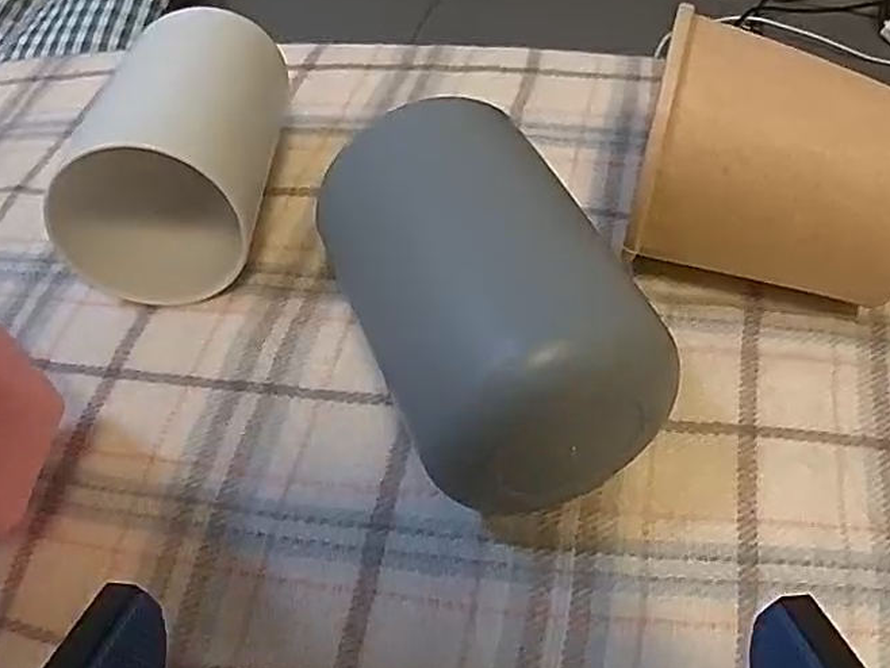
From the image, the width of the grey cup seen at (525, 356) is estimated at 0.066 m.
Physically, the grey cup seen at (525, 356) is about 0.117 m in length.
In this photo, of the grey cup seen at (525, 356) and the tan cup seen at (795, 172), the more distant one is the tan cup.
